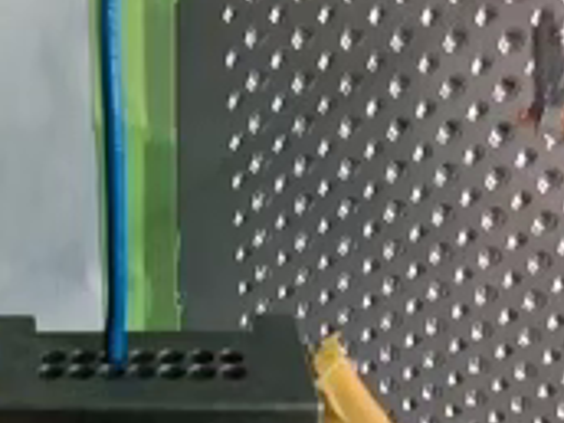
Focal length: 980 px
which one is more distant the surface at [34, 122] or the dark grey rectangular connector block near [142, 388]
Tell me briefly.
Looks like the surface at [34, 122].

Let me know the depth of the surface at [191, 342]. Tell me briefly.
Roughly 13.5 cm from the viewpoint.

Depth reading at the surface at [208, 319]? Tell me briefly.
50.4 cm.

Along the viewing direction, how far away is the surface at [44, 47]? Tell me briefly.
Depth: 44.6 cm.

